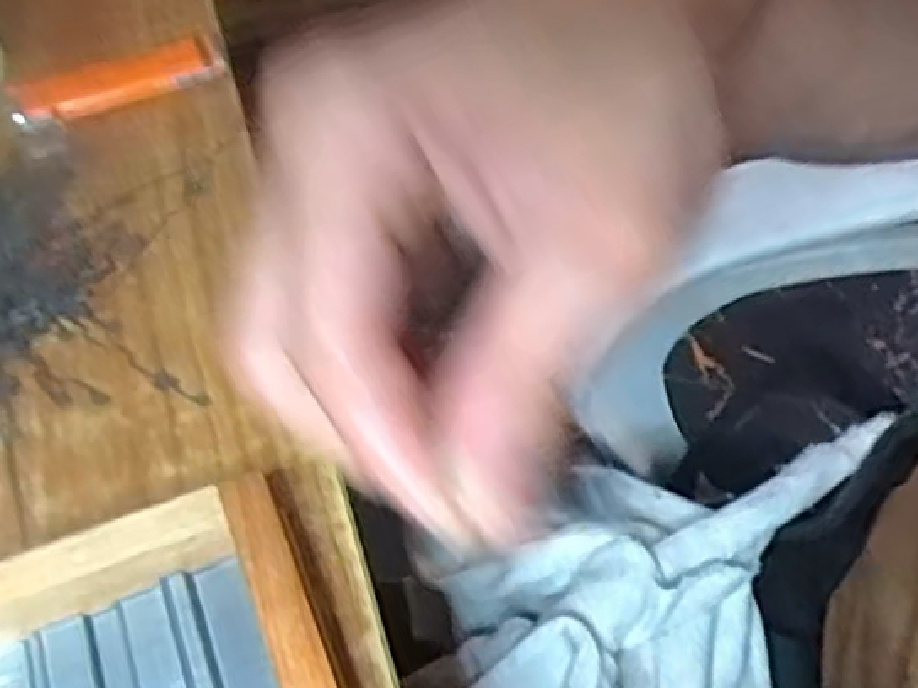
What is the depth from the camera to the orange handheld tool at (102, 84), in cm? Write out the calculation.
Edges: (14, 116), (224, 61)
Real size across the line of sight ≈ 8.3 cm
Apparent size = √((224 - 14)² + (116 - 61)²) = 217 px
Focal length ≈ 1050 px
Depth = focal length · real size / apparent size = 1050 · 8.3 / 217 = 40.2 cm
